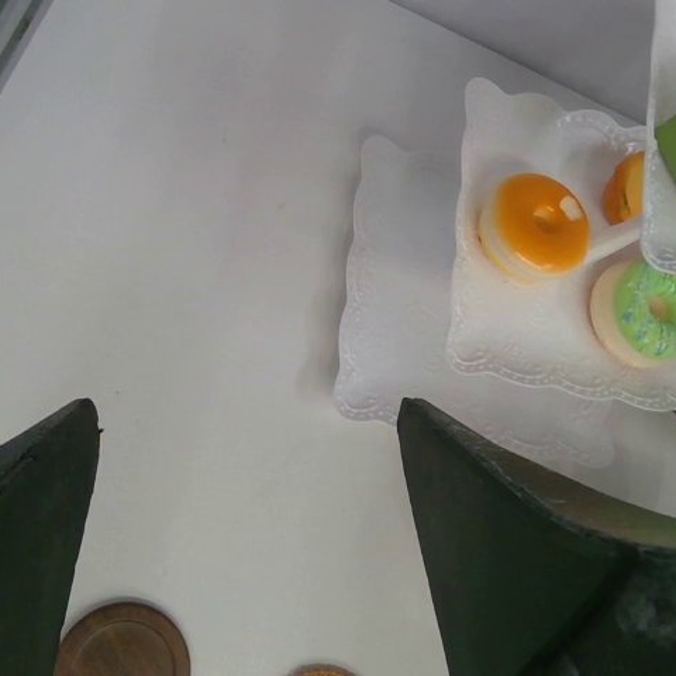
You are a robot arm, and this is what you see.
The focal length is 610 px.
Suppose the picture is mirrored left-to-right. Is the green donut @ <664, 337> then to the right or left of the orange donut @ <535, 231>? left
Of the orange donut @ <535, 231> or the green donut @ <664, 337>, which one would someone be wrong to call the one on the right in this photo? the orange donut
